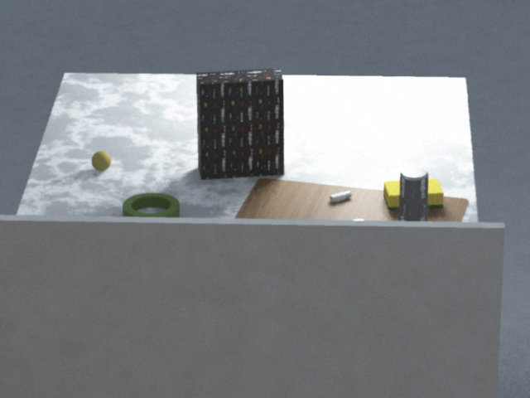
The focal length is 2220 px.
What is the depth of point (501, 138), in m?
6.660
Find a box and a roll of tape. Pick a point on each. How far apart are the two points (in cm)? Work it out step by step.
Box: at (240, 123), depth ~ 435.2 cm
Roll of tape: at (151, 201), depth ~ 427.6 cm
Offset in the image plane ~ 22.9 cm
Depth offset = 435.2 - 427.6 = 7.6 cm
Straight-line distance = sqrt(offset in the image plane**2 + depth offset**2) = sqrt(22.9**2 + 7.6**2) = 24.1 cm
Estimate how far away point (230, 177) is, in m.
4.399
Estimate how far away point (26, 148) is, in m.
6.610
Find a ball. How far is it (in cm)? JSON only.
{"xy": [101, 161], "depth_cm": 441.0}
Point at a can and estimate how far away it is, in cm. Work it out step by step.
Position in the image: (413, 195)
Opposite edges: (399, 194), (427, 194)
Apparent size = 427 - 399 = 28 px
True size ~ 5.2 cm
Depth = focal length * true size / apparent size = 2220 * 5.2 / 28 = 412.3 cm
